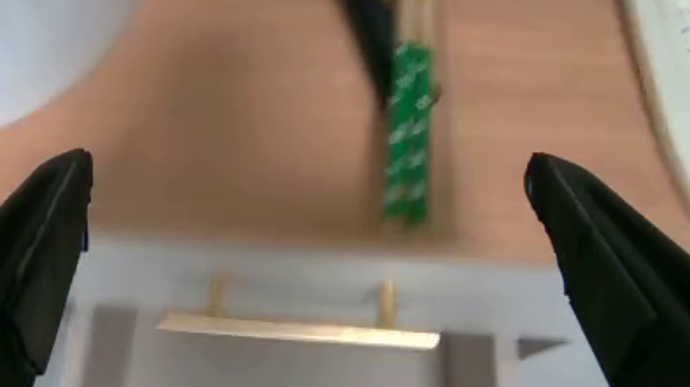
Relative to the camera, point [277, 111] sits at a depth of 24.8 cm.
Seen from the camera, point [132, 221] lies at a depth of 22.3 cm.
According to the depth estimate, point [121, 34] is 25.1 cm from the camera.
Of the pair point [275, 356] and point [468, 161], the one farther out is point [275, 356].
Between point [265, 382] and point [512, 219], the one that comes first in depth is point [512, 219].
